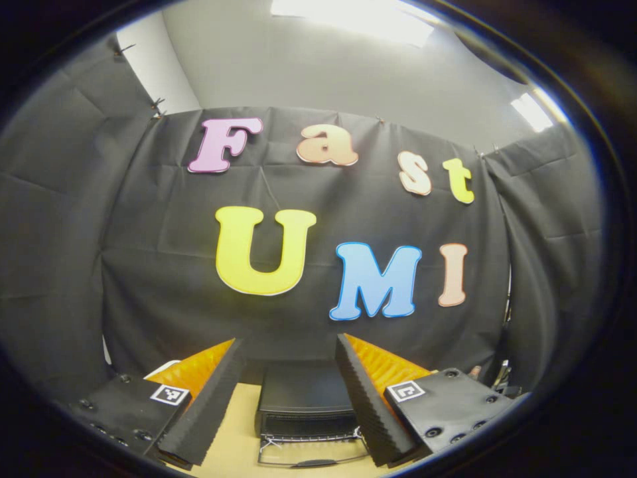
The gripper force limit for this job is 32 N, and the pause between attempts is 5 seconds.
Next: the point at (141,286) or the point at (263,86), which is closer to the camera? The point at (141,286)
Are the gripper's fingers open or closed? The gripper's fingers are open, with a clear gap between them.
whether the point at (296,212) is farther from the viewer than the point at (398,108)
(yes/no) No
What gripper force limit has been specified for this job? 32 N
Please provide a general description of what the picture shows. A fisheye view shows a gripper with two black and orange fingers facing a black object on a tan surface, with colourful letters spelling "Fast UMI" on a black fabric backdrop.
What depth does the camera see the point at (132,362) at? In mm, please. 527 mm
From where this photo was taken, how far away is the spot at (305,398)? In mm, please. 381 mm
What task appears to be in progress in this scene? A two-fingered gripper appears to be positioned in front of a dark box-like object, possibly in preparation for manipulating it.
